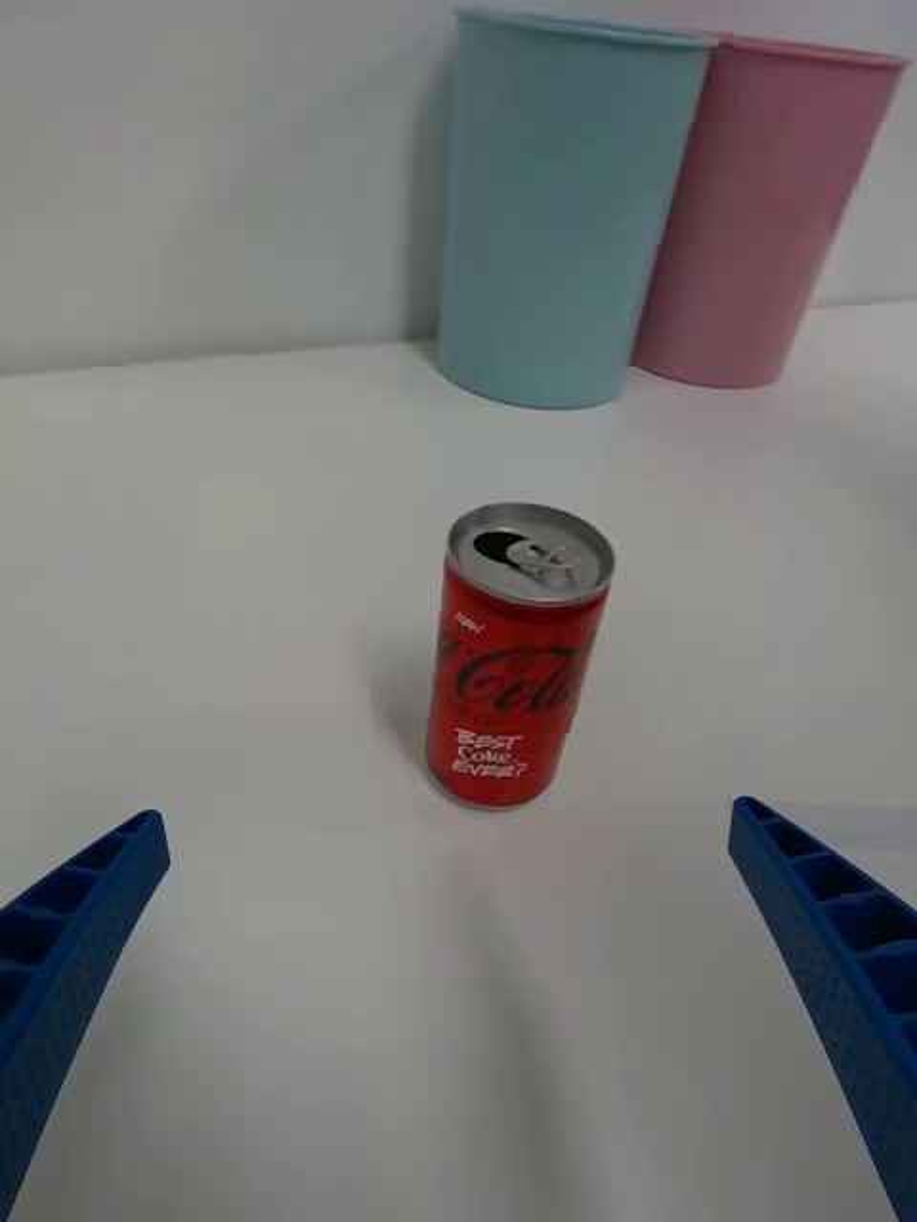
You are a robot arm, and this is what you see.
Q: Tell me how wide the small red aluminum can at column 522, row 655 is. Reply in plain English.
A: Just about 5.0 centimetres.
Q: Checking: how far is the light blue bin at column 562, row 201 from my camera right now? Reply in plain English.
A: It's 46.7 centimetres away.
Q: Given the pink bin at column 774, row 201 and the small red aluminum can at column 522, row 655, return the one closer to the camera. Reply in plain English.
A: The small red aluminum can is closest.
